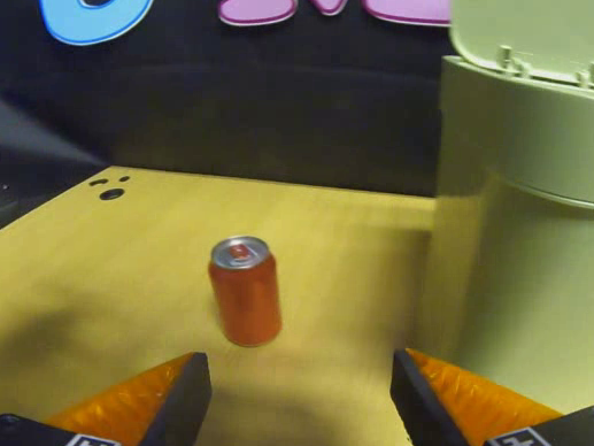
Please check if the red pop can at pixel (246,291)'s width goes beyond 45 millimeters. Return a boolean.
True
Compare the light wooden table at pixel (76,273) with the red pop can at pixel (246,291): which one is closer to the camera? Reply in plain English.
Of the light wooden table at pixel (76,273) and the red pop can at pixel (246,291), the lower depth value goes to the red pop can.
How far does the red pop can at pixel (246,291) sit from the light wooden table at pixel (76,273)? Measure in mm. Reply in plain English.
In the real scene, the light wooden table at pixel (76,273) and the red pop can at pixel (246,291) are separated by 319 millimeters, point to point.
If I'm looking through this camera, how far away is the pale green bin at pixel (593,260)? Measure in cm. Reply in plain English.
The pale green bin at pixel (593,260) is at a depth of 12.3 centimeters.
